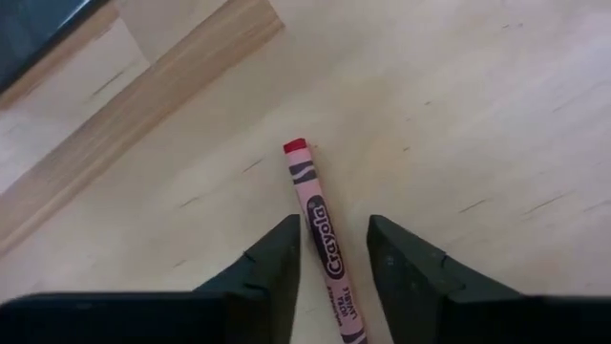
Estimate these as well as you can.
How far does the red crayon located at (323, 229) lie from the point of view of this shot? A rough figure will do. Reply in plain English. The red crayon located at (323, 229) is at a depth of 104 mm.
